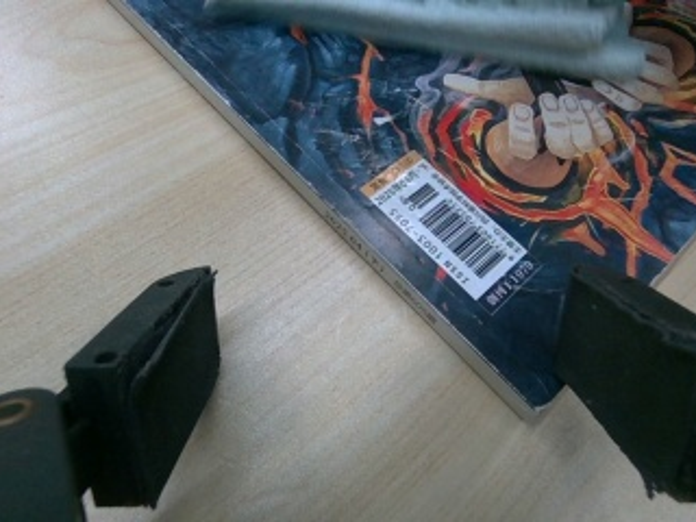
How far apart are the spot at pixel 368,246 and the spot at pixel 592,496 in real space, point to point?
7.3 cm
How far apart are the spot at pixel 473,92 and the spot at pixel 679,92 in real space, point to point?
6.9 cm
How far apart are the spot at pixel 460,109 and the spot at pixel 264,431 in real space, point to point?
10.1 cm
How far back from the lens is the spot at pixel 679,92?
14.8 cm
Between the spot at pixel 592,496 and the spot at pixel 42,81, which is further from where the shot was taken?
the spot at pixel 42,81
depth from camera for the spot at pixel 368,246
11.5 cm
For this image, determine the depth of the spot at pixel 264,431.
9.9 cm
